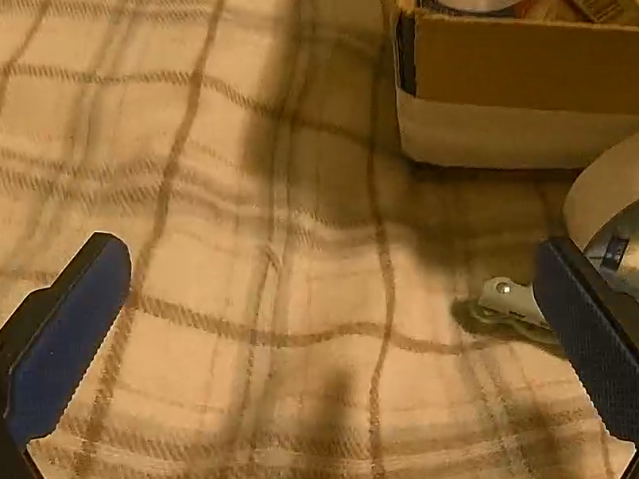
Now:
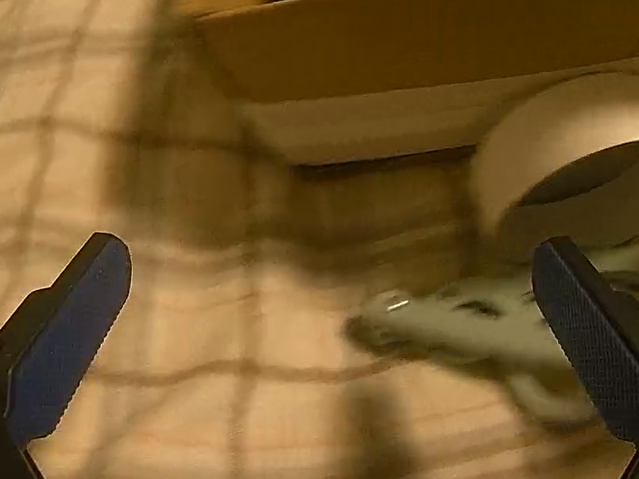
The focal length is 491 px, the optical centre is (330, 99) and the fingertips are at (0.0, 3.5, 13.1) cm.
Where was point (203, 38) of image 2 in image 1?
[401, 34]
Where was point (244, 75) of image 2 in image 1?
[424, 72]
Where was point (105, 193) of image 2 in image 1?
[246, 158]
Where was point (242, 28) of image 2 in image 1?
[436, 33]
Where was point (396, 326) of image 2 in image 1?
[503, 309]
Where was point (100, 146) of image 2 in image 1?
[244, 113]
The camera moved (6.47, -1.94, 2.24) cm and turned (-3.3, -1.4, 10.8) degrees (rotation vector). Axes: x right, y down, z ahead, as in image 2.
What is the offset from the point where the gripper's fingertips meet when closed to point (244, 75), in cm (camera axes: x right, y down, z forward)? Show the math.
Match in image 1: (424, 72)
Lens distortion: small
With the camera's turn undone = (424, 72) rotated by (3.3, 1.4, -10.8) degrees = (428, 25)
Disparity in x = 428 - 244 = 184 px
Pixels from centre = 428 - 330 = 98 px
Depth = (focal length * move right - pixels from centre * move ahead) / disparity = (491 * 6.47 - 98 * 2.24) / 184 = (3176.77 - 219.52) / 184 = 2957.25 / 184 = 16.1 cm
Right of the camera = (x - centre x) * depth / focal length = (244 - 330) * 16.1 / 491 = -2.8 cm
Down from the camera = (y - centre y) * depth / focal length = (75 - 99) * 16.1 / 491 = -0.8 cm
From the fingertips = (right, down, depth) - fingertips = (-2.8, -0.8, 16.1) - (0.0, 3.5, 13.1) = (-2.8, -4.3, 3.0) cm
Between the fingers? no
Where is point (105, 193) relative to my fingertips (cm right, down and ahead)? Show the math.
Match in image 1: (246, 158)
Lens distortion: too large to triangulate
Estimated depth: about 17.6 cm
Right of the camera: about -8.8 cm
Down from the camera: about 3.7 cm
From the fingertips = (right, down, depth) - fingertips = (-8.8, 3.7, 17.6) - (0.0, 3.5, 13.1) = (-8.8, 0.2, 4.5) cm
Between the fingers? no
